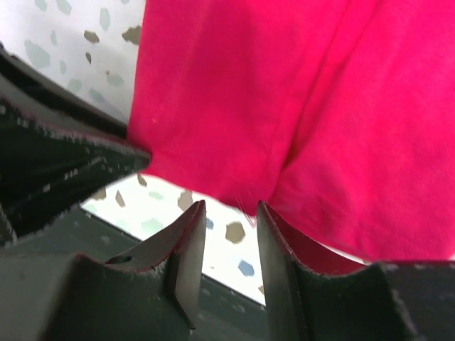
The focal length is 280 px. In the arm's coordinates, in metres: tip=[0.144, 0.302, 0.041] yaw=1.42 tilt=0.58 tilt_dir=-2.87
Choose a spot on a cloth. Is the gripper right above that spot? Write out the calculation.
Cloth: pixel (308, 106)
Where the gripper would land: (239, 193)
Gap right in the image ≈ 0.036 m
Gap up in the image ≈ 0.051 m
Image right, in the arm's axes = (cos(yaw), sin(yaw)) = (cos(1.42), sin(1.42)) = (0.150, 0.989)
Image up, in the arm's axes = (-sin(yaw), cos(yaw)) = (-0.989, 0.150)
Move = gap right × image right + gap up × image up = 0.036 × (0.150, 0.989) + 0.051 × (-0.989, 0.150) = (-0.045, 0.043) m
Target = tip + move = (0.144, 0.302) + (-0.045, 0.043) = (0.099, 0.345) m
Length of the move = √((-0.045)² + 0.043²) = 0.062 m
Lined up (within 0.02 m)? 0.062 ≥ 0.02, so no
